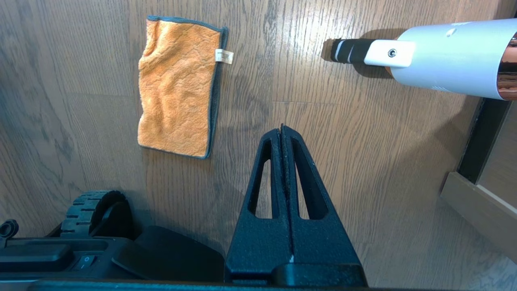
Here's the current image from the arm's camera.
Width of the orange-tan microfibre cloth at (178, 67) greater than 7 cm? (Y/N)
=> Y.
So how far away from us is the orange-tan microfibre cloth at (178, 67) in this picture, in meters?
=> Approximately 0.445 m.
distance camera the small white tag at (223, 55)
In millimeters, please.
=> Approximately 437 mm.
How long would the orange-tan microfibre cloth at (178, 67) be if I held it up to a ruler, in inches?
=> Approximately 9.3 in.
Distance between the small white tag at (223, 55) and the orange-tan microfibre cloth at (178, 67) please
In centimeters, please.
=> Approximately 8.0 cm.
